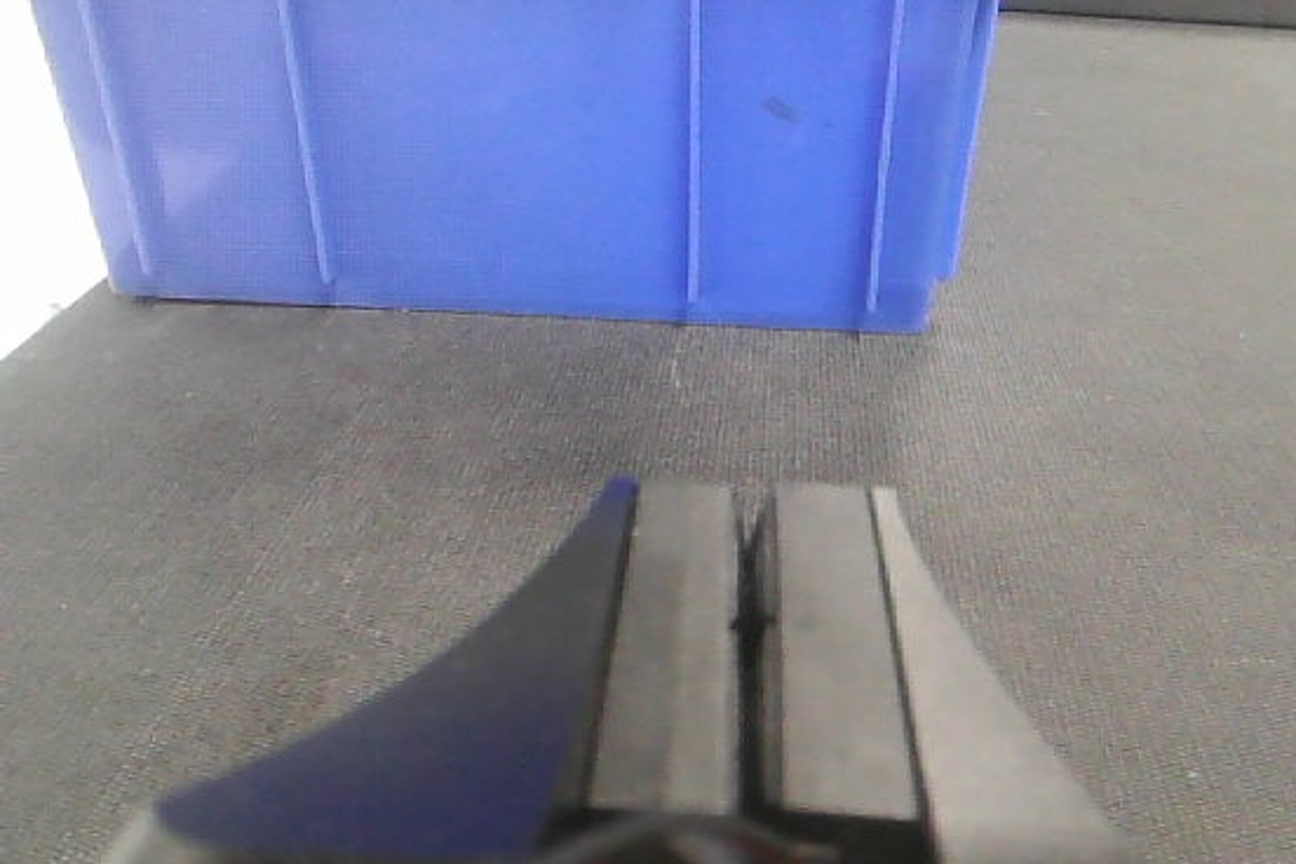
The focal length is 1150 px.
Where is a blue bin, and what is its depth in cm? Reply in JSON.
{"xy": [520, 85], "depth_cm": 39.1}
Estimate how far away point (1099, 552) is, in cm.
32.9
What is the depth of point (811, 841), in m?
0.074
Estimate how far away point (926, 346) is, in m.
0.439
